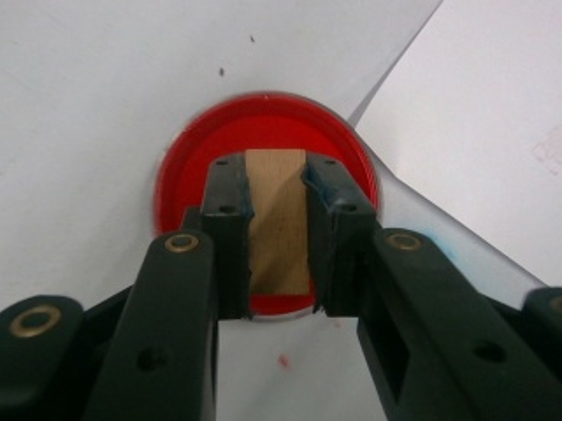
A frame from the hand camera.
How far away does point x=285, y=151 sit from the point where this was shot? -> Depth: 0.106 m.
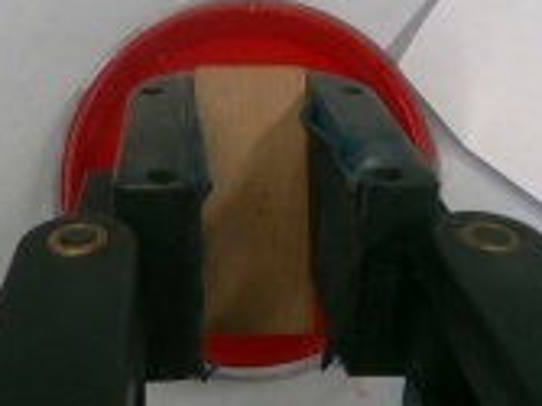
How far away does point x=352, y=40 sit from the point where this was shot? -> Depth: 0.148 m.
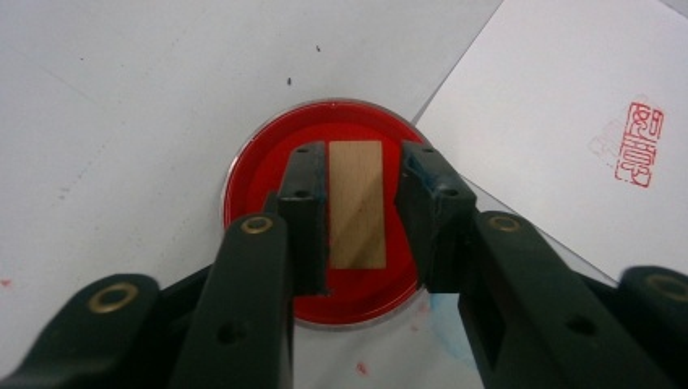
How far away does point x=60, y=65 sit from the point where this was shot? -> Depth: 0.144 m.
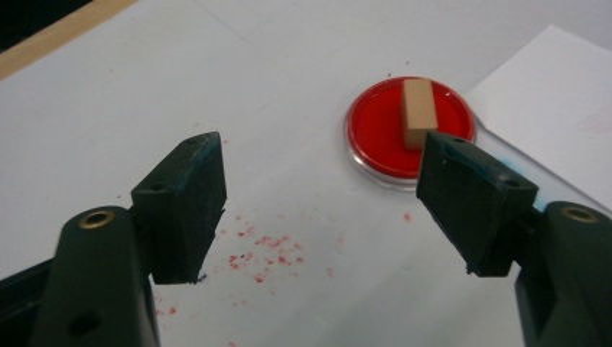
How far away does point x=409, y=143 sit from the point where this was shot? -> Depth: 0.180 m.
